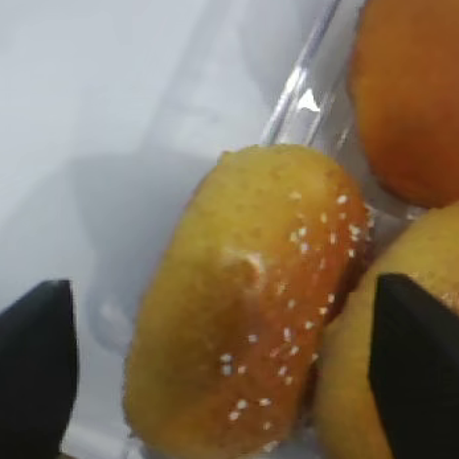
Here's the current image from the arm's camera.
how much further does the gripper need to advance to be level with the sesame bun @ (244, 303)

1.2 inches.

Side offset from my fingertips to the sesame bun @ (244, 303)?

0.2 inches to the right, roughly.

